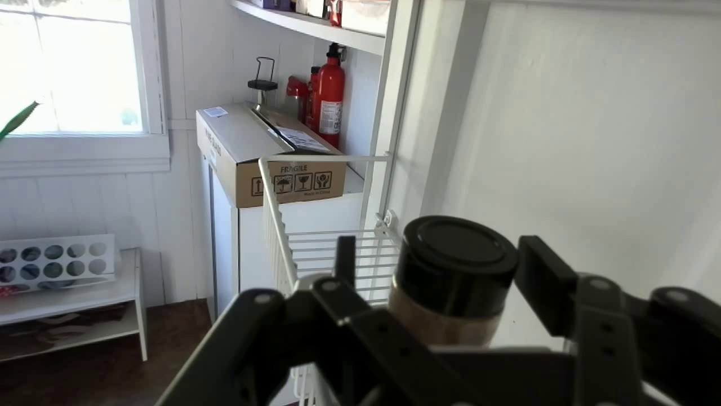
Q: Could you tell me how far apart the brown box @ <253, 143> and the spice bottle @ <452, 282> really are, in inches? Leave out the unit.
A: 33.4
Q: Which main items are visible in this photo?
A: The photo shows a black-lidded jar, a black gripper, a white wire rack, a cardboard box, red fire extinguishers, shelves and a window.
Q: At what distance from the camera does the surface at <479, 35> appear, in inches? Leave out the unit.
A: 10.1
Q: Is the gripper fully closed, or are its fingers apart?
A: Open, with its fingers apart.
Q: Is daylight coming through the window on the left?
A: Yes, it is.
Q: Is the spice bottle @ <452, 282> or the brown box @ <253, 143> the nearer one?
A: spice bottle
